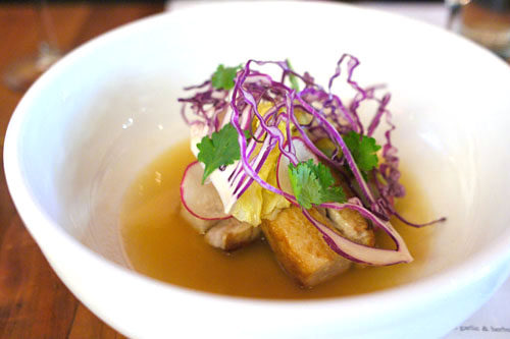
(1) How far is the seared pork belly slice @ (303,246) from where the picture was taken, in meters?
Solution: around 0.255 m
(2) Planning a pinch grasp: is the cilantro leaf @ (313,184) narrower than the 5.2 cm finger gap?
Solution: yes
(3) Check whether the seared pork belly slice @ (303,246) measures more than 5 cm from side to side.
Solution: no
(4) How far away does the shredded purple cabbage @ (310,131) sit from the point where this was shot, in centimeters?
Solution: around 28.5 cm
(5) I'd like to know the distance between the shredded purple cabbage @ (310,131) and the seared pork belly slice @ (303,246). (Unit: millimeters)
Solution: around 52 mm
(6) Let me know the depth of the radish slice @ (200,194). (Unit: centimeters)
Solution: around 28.1 cm
